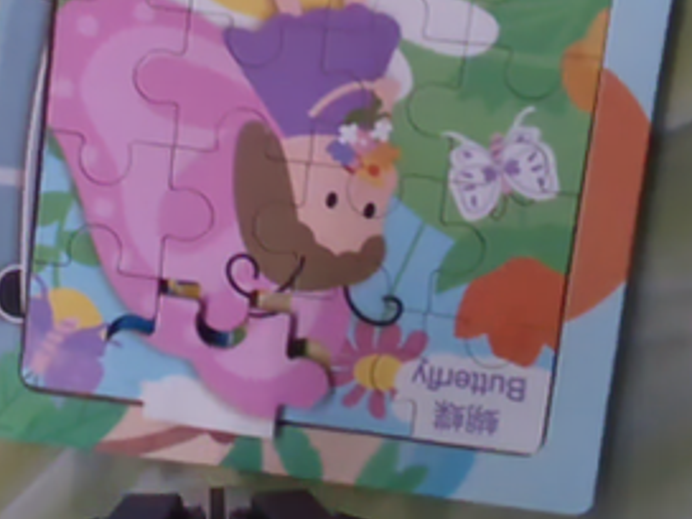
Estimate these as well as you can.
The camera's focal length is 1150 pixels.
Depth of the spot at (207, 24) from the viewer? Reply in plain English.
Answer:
Seen from the camera, the spot at (207, 24) lies at a depth of 0.253 metres.
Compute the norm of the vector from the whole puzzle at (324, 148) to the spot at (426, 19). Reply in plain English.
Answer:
Between the whole puzzle at (324, 148) and the spot at (426, 19), the distance is 0.037 metres.
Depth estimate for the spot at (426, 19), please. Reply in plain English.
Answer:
The range from the camera to the spot at (426, 19) is 0.255 metres.
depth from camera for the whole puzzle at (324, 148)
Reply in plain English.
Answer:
The whole puzzle at (324, 148) lies at roughly 0.259 metres from the camera.
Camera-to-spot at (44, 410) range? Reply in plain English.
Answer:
The spot at (44, 410) sits 0.270 metres from the camera.
